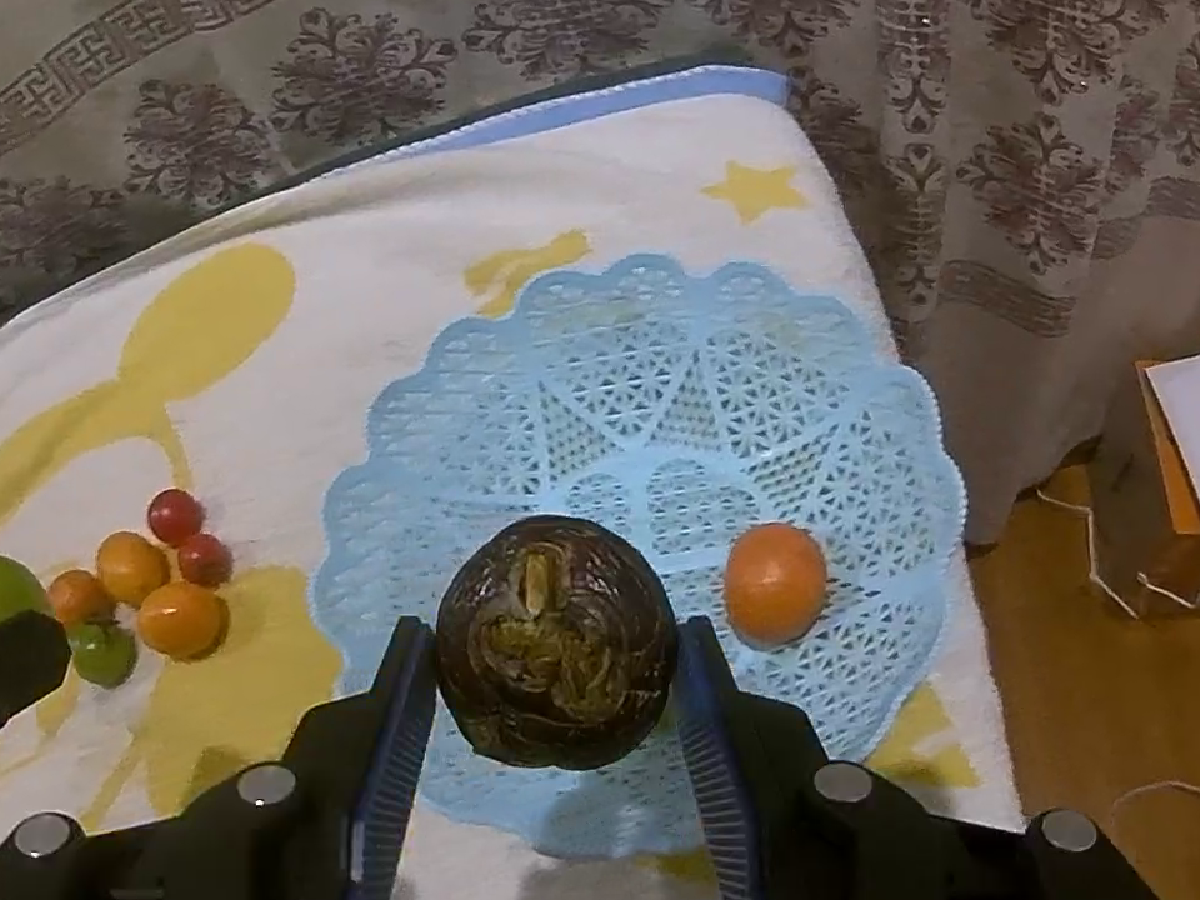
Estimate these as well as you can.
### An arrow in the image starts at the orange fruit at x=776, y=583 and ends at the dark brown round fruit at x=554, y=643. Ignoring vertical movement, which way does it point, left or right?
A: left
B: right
A

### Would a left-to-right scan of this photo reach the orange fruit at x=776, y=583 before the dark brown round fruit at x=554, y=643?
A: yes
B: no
B

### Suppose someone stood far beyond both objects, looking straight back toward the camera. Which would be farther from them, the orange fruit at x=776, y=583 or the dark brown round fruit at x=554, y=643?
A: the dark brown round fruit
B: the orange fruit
A

